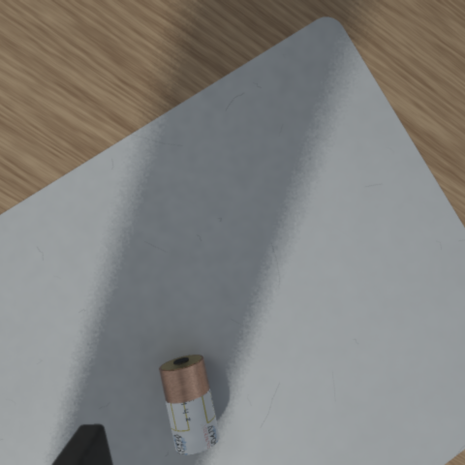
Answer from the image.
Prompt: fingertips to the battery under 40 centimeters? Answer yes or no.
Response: yes

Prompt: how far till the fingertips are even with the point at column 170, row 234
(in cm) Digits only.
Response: 18

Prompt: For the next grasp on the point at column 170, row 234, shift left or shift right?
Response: left

